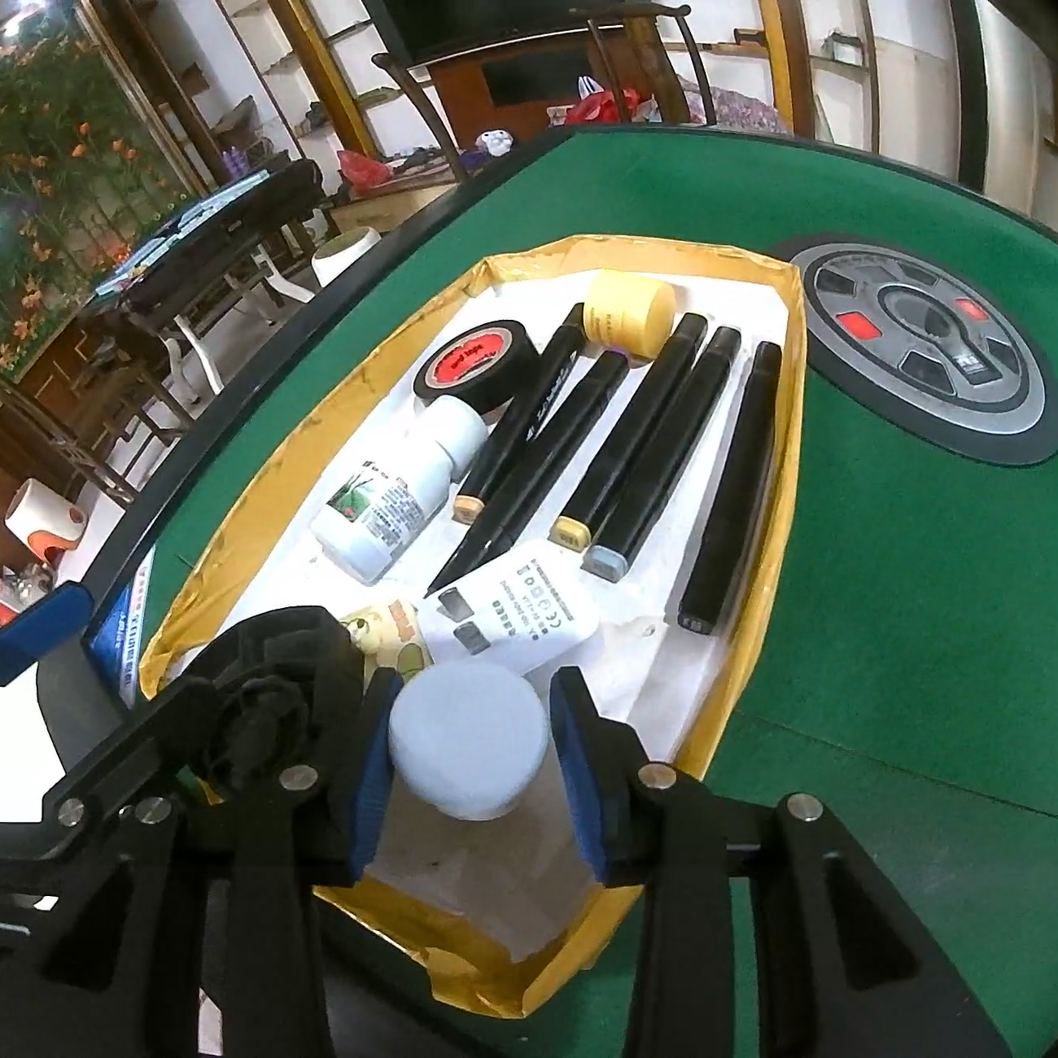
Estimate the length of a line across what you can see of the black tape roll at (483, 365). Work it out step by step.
Real size ~ 5.5 cm
Edges: (424, 400), (531, 343)
Size in the image = sqrt((531 - 424)**2 + (400 - 343)**2) = 121 px
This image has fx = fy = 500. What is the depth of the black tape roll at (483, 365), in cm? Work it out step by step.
Distance = focal length * real size / size in the image = 500 * 5.5 / 121 = 22.7 cm
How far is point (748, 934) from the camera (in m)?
0.098
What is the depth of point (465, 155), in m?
1.843
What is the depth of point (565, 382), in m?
0.223
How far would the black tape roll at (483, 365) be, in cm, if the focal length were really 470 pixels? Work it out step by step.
Distance = focal length * real size / size in the image = 470 * 5.5 / 121 = 21.4 cm
